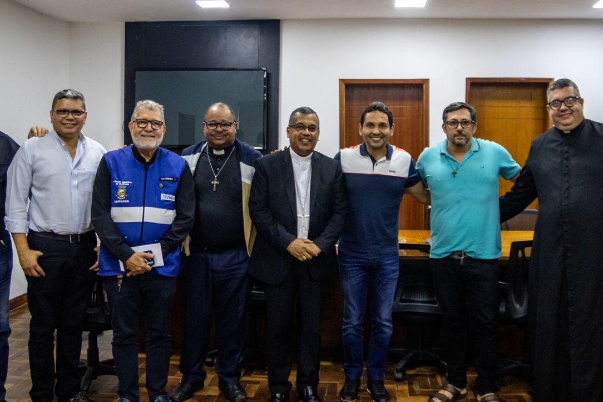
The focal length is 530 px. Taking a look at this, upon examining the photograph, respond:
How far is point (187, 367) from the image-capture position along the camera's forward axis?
3.42 metres

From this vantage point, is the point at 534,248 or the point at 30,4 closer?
the point at 534,248

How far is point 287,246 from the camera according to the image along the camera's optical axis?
3.01 meters

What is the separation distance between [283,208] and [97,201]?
1.01m

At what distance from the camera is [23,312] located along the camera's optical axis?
5615 mm

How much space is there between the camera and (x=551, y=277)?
2.89 m

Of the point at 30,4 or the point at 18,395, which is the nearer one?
the point at 18,395

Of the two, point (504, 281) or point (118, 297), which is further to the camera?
point (504, 281)

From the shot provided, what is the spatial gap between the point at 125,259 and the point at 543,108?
5.38 meters

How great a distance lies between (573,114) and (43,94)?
18.5ft

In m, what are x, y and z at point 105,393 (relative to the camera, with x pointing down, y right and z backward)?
(1.24, -1.26, -3.60)

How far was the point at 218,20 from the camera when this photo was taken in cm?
643

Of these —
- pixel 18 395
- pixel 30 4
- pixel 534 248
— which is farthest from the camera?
pixel 30 4

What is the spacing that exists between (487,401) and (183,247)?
201cm

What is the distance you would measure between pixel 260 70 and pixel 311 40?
0.73 meters

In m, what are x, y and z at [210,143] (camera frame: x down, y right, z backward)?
(-0.35, -0.55, -3.25)

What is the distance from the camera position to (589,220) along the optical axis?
9.19 feet

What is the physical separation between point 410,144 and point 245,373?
373 cm

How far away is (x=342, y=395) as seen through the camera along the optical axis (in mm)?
3351

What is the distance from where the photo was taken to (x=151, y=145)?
118 inches

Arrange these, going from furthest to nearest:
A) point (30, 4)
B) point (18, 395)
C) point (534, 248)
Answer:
point (30, 4), point (18, 395), point (534, 248)

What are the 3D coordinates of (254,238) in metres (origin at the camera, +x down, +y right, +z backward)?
(0.22, -0.28, -3.26)

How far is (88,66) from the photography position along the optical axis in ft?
22.1
